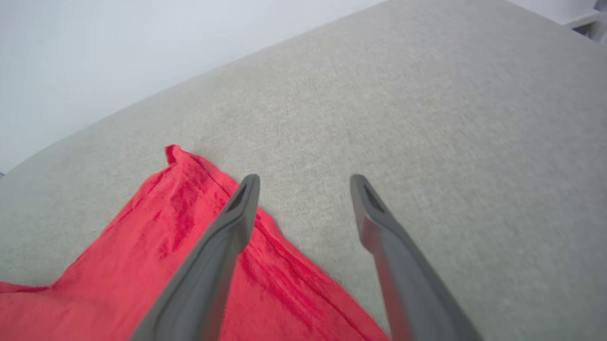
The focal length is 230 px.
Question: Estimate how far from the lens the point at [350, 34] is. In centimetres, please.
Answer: around 32.2 cm

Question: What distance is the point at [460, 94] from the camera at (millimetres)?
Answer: around 201 mm

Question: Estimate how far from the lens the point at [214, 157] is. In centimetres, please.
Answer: around 24.4 cm

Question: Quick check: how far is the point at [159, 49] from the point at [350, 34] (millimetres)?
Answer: around 478 mm

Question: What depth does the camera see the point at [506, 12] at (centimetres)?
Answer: around 25.7 cm

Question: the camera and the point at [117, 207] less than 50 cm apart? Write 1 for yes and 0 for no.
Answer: 1

